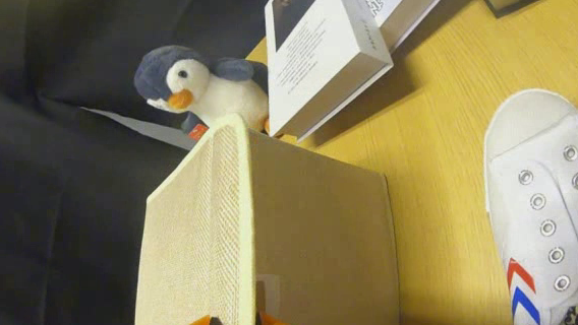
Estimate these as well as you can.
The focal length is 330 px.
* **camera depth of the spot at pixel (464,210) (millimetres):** 233
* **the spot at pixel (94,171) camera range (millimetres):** 846
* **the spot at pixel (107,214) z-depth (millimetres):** 826
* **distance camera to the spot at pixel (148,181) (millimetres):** 940
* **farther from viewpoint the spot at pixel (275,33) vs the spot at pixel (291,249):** spot at pixel (275,33)
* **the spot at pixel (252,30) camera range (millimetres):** 709
